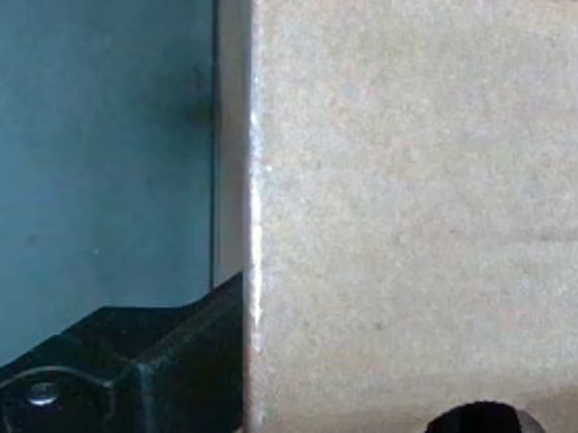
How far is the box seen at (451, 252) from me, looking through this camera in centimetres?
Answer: Roughly 12.0 centimeters.
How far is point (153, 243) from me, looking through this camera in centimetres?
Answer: Roughly 25.5 centimeters.
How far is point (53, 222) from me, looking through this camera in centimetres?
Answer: Roughly 24.9 centimeters.
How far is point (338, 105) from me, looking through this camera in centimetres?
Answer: Roughly 11.6 centimeters.
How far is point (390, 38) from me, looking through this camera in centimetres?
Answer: Roughly 11.6 centimeters.
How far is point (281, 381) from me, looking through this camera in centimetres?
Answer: Roughly 12.0 centimeters.
